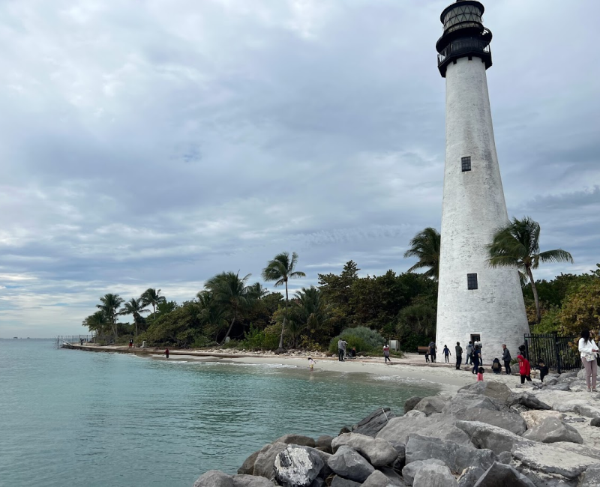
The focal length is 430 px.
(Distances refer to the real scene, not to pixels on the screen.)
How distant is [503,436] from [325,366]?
69.5 ft

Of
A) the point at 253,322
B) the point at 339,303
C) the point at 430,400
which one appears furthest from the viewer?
the point at 253,322

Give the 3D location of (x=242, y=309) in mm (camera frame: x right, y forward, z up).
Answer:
(-6323, 47469, -7315)

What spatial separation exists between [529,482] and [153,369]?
29.9 meters

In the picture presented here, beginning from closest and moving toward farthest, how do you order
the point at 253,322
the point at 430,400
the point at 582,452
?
the point at 582,452 < the point at 430,400 < the point at 253,322

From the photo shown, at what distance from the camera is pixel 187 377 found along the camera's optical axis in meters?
25.8

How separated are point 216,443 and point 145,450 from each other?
175cm

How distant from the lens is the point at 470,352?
22.1 m

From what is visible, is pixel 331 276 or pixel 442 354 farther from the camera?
pixel 331 276

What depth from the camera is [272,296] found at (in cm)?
5359

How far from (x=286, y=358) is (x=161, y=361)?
42.2 feet

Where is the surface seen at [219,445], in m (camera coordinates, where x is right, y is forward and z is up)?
(-2.06, 10.99, -5.16)

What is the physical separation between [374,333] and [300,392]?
16879mm

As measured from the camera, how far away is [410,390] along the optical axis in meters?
17.9

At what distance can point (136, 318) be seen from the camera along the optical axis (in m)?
73.3

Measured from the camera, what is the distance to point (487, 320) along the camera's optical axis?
74.1 ft

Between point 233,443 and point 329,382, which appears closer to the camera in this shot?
point 233,443

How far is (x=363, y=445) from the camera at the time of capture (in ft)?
24.3

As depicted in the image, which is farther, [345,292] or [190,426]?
[345,292]

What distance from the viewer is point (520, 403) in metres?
10.4

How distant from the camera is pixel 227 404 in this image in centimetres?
1659

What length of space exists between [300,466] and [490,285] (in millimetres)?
18895

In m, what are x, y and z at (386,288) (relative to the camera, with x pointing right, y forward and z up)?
(7.35, 36.56, -3.79)
